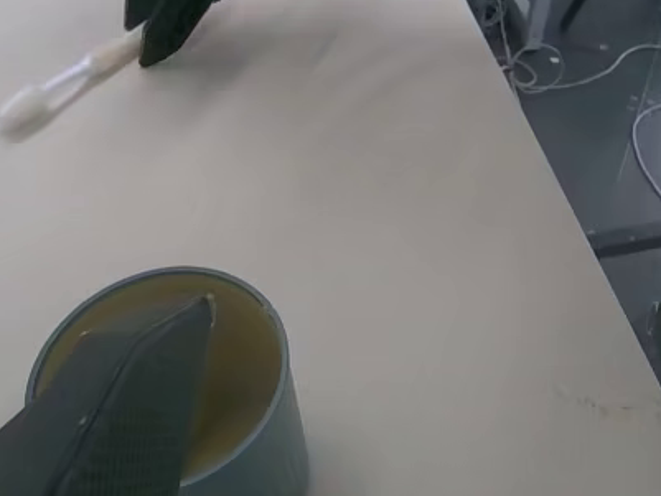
Which is farther out, pixel (173,440) or pixel (220,287)? Format: JSON
=> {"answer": "pixel (220,287)"}
Judging from the image, how far is pixel (173,440) from pixel (276,325)? Use inches. Format: JSON
=> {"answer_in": 4.7}
Report the point-to-point distance between pixel (142,53) and pixel (98,96). Use inches. Format: JSON
=> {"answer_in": 2.0}
Roughly how much farther back than pixel (276,325) is pixel (142,53)? Use inches. Format: JSON
=> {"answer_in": 10.1}
Under 6 inches from the camera, pixel (160,318)? Format: JSON
=> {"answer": true}
